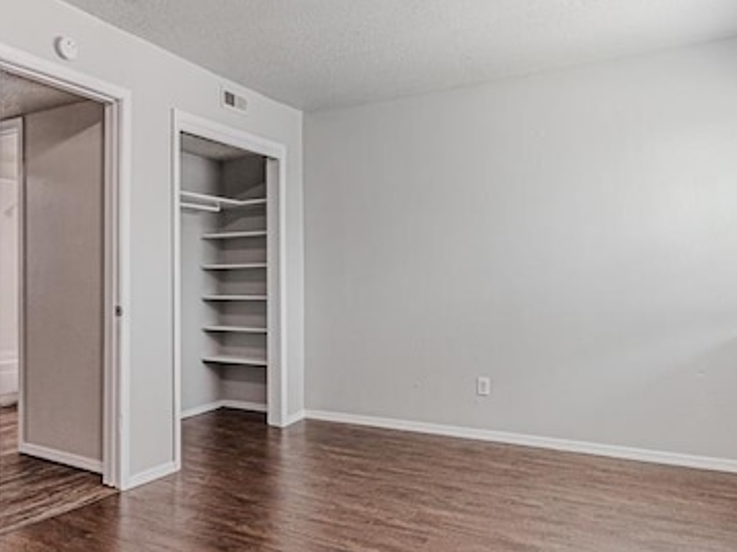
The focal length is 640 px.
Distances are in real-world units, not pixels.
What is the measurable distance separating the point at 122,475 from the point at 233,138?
234 centimetres

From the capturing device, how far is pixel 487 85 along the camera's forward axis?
4718mm

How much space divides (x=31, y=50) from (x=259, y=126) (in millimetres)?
2057

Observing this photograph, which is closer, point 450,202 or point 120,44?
point 120,44

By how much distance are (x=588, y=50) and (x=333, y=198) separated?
2024 mm

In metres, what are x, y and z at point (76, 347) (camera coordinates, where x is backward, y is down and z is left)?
(-3.61, 0.43, 1.75)

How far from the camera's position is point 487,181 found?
4.72 metres

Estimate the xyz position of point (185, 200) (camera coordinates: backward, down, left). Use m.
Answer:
(-5.13, -0.62, 1.51)

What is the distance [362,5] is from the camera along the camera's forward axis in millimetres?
3303

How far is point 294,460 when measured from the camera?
3.99 metres

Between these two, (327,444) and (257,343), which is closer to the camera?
(327,444)

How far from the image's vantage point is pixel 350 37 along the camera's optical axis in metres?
3.73

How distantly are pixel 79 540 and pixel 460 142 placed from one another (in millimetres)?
3588

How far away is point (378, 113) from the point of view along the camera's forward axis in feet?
16.6

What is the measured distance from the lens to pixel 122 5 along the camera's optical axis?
10.1 feet

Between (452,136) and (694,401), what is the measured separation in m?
2.30

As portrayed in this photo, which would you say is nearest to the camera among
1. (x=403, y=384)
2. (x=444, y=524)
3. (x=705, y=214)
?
(x=444, y=524)

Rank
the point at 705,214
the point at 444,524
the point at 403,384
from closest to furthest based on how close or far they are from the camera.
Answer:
the point at 444,524, the point at 705,214, the point at 403,384

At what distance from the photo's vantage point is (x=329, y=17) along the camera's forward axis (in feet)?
11.3

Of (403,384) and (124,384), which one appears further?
(403,384)

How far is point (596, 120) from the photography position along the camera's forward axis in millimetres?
4435

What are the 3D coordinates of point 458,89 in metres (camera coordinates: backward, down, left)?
(-4.80, -1.32, -0.61)

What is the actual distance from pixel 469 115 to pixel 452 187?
51cm
